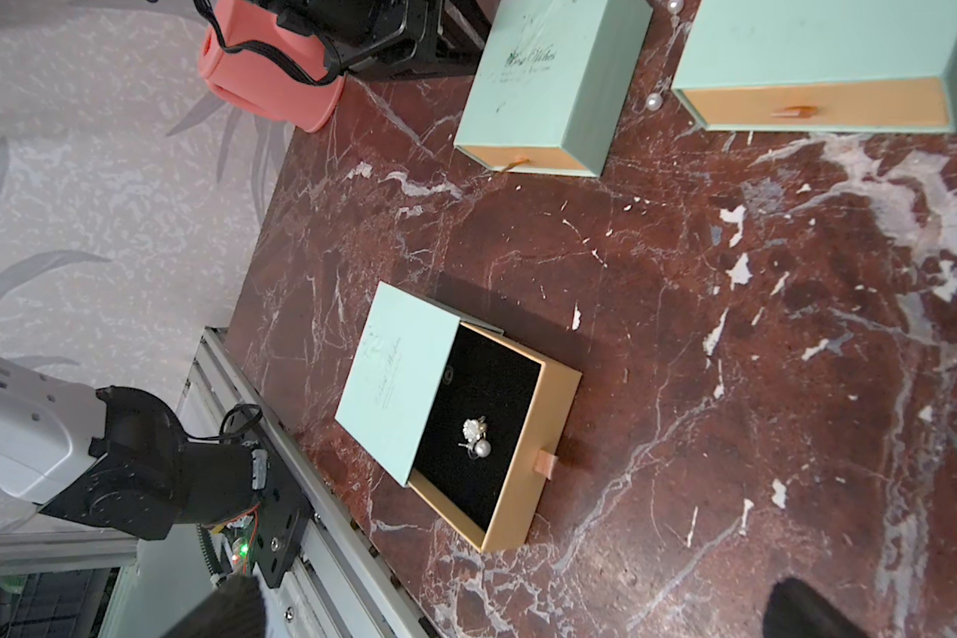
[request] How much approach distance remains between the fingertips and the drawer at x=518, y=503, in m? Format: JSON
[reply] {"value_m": 0.116}
